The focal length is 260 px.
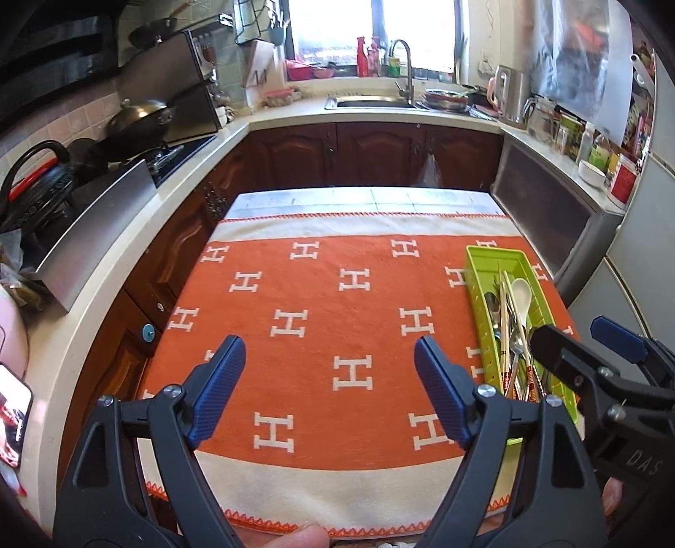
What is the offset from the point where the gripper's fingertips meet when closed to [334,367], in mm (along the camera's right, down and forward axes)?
(4, 90, 169)

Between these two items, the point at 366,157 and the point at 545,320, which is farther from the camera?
the point at 366,157

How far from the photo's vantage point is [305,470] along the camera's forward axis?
20.8 centimetres

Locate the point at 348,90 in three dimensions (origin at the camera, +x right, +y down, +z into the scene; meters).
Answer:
(0.102, -1.002, 1.251)

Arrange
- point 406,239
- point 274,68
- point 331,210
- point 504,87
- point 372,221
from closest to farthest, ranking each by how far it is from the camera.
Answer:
point 406,239
point 372,221
point 331,210
point 504,87
point 274,68

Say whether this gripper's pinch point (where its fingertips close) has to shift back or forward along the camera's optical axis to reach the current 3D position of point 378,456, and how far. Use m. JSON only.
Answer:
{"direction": "forward", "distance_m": 0.085}

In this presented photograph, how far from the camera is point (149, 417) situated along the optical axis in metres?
0.056

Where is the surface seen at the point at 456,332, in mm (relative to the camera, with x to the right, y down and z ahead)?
(172, 93, 318)

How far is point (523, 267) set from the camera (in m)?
0.351

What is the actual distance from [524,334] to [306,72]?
1.570m

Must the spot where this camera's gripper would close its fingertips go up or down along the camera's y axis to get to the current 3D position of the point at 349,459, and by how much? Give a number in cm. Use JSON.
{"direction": "down", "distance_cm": 16.9}

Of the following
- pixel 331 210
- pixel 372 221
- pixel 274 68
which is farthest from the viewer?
pixel 274 68

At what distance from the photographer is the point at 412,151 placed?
3.217 feet

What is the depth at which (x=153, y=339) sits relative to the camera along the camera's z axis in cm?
42.2

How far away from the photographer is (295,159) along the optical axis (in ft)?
3.340

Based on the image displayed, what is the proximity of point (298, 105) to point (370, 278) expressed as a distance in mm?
1085

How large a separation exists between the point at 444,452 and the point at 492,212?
53.0cm

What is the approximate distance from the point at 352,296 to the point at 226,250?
0.258 metres

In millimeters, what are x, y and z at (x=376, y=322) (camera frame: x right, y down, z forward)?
(62, 77, 342)

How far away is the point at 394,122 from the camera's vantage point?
2.945ft

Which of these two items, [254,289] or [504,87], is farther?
[504,87]

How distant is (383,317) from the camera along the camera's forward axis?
1.141 feet

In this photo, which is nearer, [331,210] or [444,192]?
[331,210]

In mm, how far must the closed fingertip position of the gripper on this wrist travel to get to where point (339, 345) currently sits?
203

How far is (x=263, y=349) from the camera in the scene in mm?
322

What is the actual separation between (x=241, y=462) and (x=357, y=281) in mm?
301

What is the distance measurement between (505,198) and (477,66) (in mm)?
920
